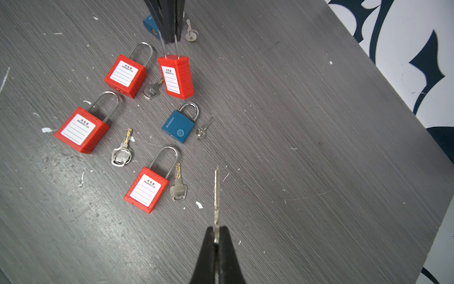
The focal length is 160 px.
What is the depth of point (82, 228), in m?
0.206
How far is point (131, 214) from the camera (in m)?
0.219
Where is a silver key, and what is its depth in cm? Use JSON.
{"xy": [201, 130], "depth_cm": 25.7}
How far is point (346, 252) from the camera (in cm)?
27.8
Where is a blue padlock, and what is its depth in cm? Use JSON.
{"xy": [178, 125], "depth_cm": 24.0}
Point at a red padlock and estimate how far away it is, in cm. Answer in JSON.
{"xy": [81, 132], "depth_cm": 20.6}
